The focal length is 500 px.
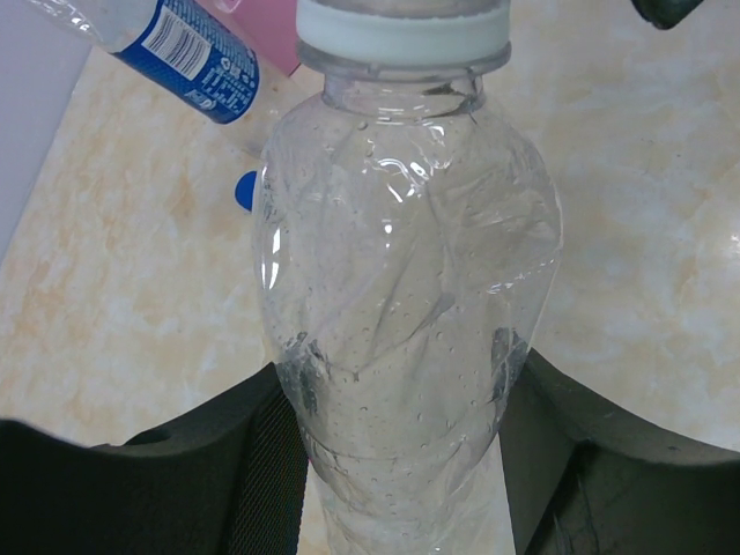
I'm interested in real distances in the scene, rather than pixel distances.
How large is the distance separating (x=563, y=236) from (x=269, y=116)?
208 mm

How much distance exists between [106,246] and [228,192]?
5.86 inches

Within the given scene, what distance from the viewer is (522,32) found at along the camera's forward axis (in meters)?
0.317

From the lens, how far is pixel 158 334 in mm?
412

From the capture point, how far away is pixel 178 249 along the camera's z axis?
42.7 cm

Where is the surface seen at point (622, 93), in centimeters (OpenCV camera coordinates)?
(14.4, -10.5, 27.3)

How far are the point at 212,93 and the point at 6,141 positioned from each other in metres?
0.382

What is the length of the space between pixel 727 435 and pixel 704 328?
4.8cm

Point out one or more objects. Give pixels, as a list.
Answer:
- plain clear bottle (408, 266)

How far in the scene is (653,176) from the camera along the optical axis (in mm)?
253

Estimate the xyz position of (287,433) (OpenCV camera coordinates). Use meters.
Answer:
(-0.017, 0.032, 0.103)

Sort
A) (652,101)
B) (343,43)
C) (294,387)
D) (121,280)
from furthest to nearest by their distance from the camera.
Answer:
1. (121,280)
2. (652,101)
3. (294,387)
4. (343,43)

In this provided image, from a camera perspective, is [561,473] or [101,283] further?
[101,283]

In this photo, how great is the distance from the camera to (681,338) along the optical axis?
22.7 cm

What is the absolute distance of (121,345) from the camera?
0.432 metres

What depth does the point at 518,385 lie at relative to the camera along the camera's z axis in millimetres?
117

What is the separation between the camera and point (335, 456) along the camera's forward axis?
0.346 ft

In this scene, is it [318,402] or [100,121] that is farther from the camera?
[100,121]
